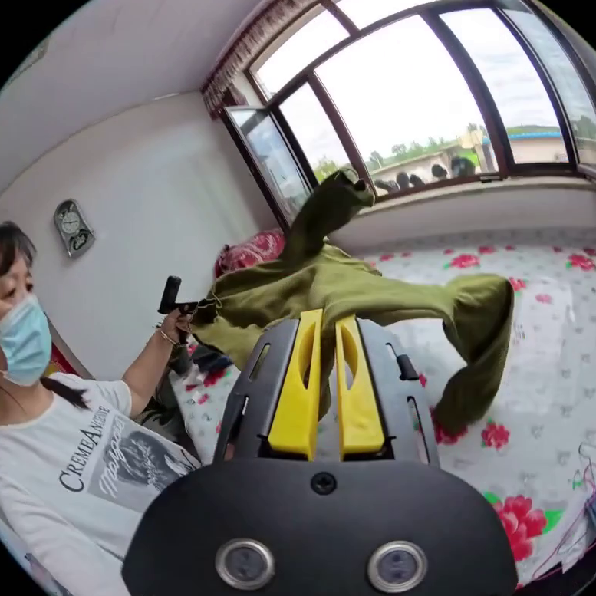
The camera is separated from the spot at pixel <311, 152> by 1.63 m.
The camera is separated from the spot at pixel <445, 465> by 0.30 m.
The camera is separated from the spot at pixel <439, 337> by 0.62 m.
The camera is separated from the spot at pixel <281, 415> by 0.06 m.
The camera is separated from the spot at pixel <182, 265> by 1.59 m.
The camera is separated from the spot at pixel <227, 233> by 1.80 m.
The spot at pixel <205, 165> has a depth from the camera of 1.63 m.
